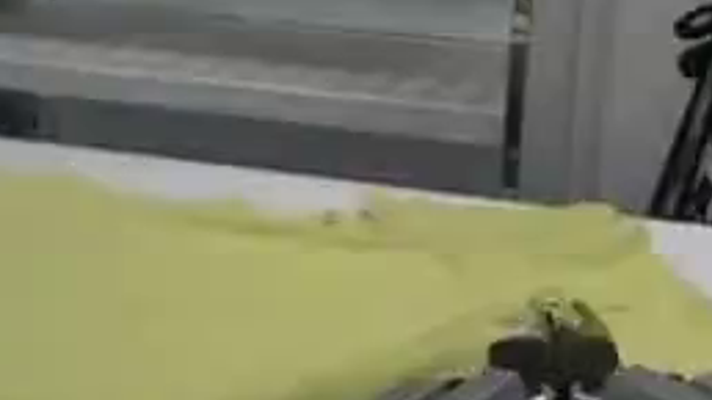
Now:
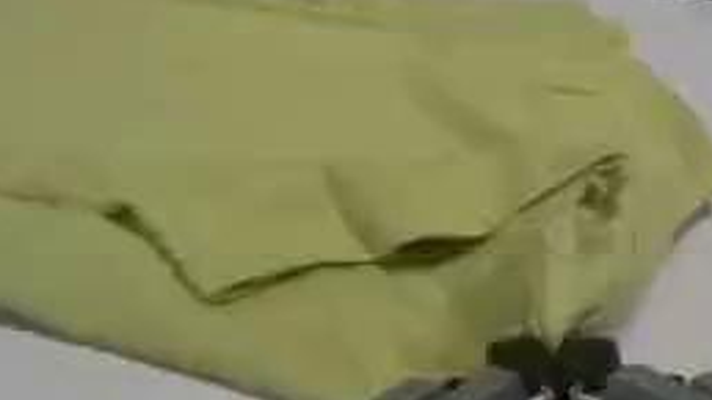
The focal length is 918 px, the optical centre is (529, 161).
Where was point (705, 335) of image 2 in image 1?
out of view
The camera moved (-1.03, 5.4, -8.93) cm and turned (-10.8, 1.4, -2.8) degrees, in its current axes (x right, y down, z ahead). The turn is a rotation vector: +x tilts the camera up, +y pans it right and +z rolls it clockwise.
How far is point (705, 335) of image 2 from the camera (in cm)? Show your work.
Match in image 1: out of view, so can't triangulate
Depth by eye ~ 30.9 cm
